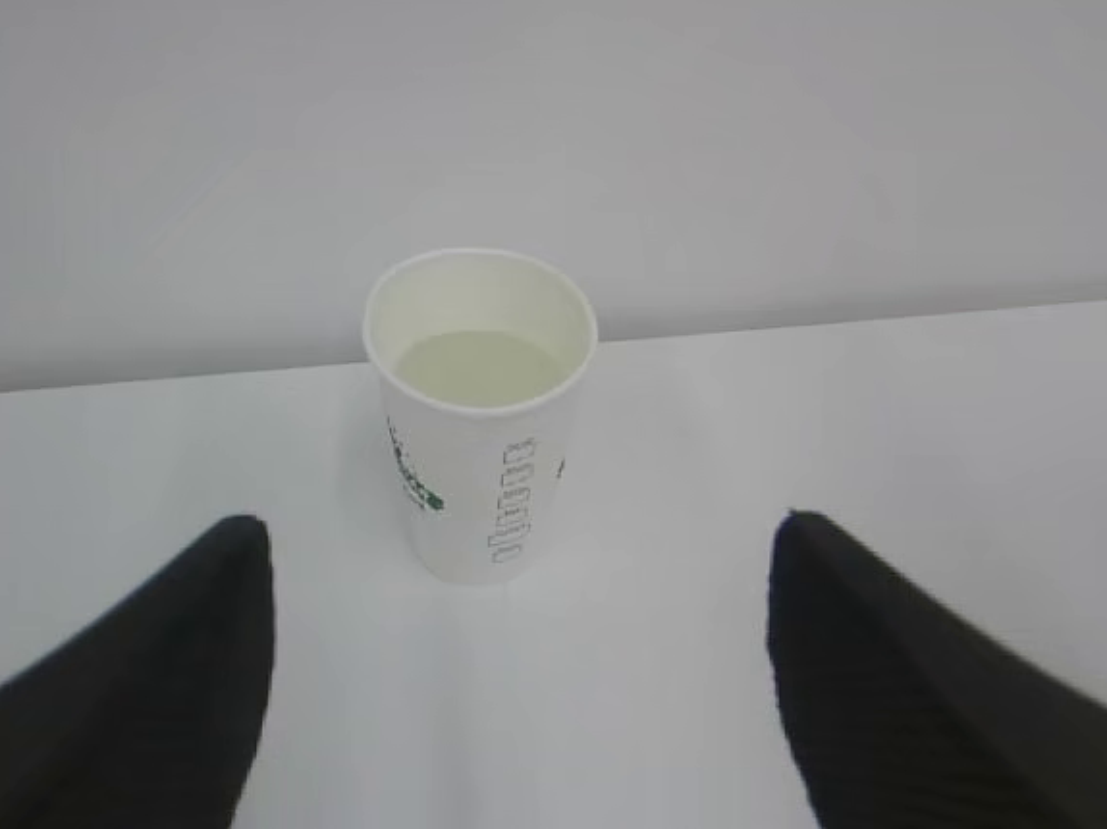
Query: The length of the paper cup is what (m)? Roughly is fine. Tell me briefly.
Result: The real-world length of the paper cup comes to approximately 0.13 m.
